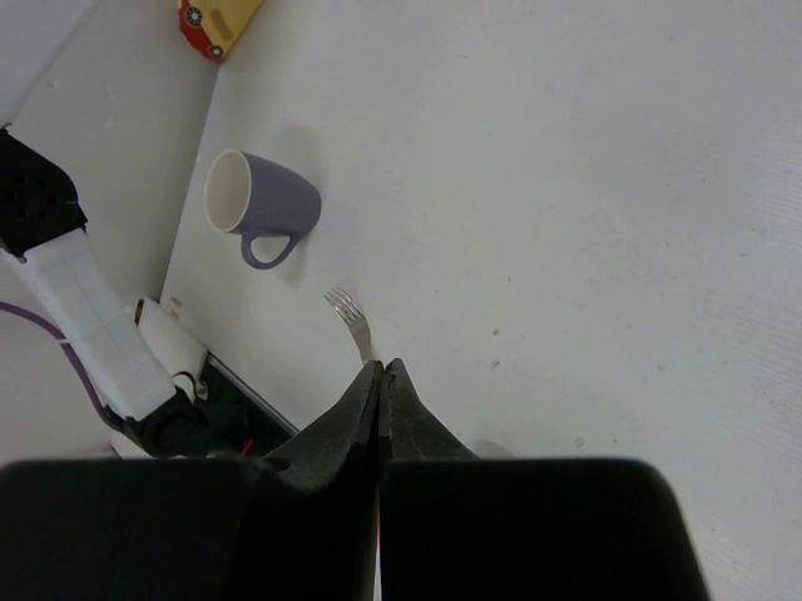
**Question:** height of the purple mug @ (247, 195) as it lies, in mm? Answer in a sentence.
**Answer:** Its top is 103mm up.

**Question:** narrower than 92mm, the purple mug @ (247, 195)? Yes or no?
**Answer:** No

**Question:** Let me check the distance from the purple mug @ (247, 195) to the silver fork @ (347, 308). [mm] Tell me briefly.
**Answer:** Roughly 155mm in a straight line.

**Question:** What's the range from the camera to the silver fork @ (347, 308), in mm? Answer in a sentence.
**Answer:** The silver fork @ (347, 308) sits about 525mm away.

